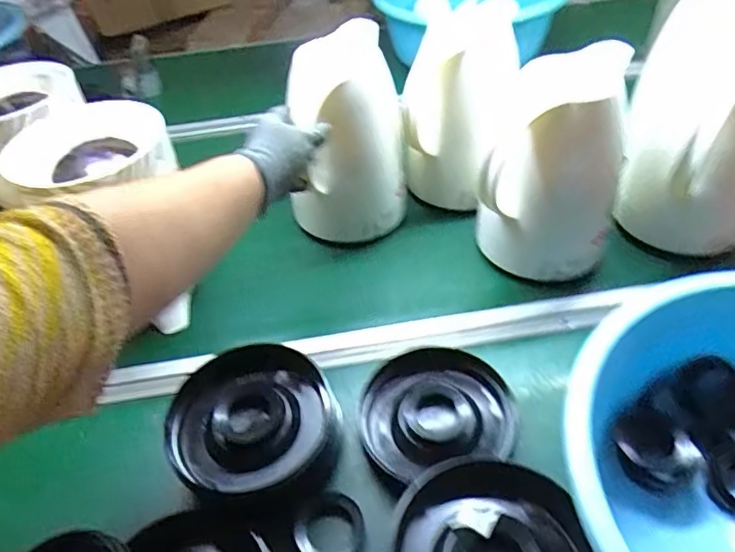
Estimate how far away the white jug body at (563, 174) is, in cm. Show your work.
Edges: (595, 42), (548, 281)
Physical size ≈ 29.0 cm
Size in the image = √((595 - 548)² + (281 - 42)²) = 244 px
Focal length ≈ 540 px
Distance from the camera = focal length × physical size / size in the image = 540 × 29.0 / 244 = 64.2 cm
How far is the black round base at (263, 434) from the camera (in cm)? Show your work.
Edges: (164, 424), (339, 424)
Physical size ≈ 16.8 cm
Size in the image = 339 - 164 = 175 px
Distance from the camera = focal length × physical size / size in the image = 540 × 16.8 / 175 = 51.8 cm
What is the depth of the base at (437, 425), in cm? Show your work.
Edges: (359, 414), (515, 414)
Physical size ≈ 15.8 cm
Size in the image = 515 - 359 = 156 px
Distance from the camera = focal length × physical size / size in the image = 540 × 15.8 / 156 = 54.7 cm
